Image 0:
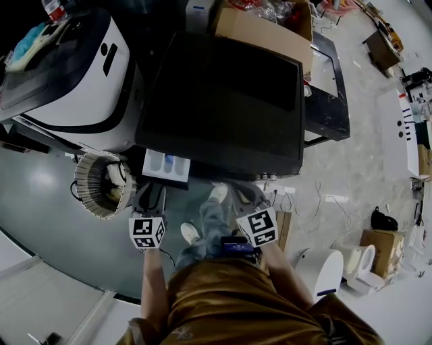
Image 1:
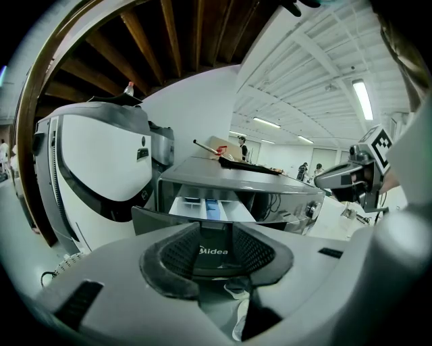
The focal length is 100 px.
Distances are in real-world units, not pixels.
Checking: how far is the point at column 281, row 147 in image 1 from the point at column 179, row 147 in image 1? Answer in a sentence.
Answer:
The segment joining the point at column 281, row 147 in image 1 and the point at column 179, row 147 in image 1 has a length of 6.06 m.
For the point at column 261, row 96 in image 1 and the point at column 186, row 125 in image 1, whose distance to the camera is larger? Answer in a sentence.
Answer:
Of the point at column 261, row 96 in image 1 and the point at column 186, row 125 in image 1, the one sitting further away is the point at column 261, row 96 in image 1.
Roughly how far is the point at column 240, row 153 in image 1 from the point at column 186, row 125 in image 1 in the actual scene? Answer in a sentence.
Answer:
The 3D distance between the point at column 240, row 153 in image 1 and the point at column 186, row 125 in image 1 comes to 0.94 m.
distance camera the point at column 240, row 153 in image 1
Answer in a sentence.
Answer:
Measured from the camera, the point at column 240, row 153 in image 1 is 1.62 m away.
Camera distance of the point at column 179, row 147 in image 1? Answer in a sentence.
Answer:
The photo places the point at column 179, row 147 in image 1 at a depth of 1.46 m.
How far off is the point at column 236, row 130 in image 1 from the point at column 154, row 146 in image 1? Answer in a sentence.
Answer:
The point at column 154, row 146 in image 1 and the point at column 236, row 130 in image 1 are 4.49 m apart.
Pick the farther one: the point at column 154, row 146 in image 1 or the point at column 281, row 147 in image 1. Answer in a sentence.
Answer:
Looking at the point at column 154, row 146 in image 1 and the point at column 281, row 147 in image 1, the one further back is the point at column 281, row 147 in image 1.
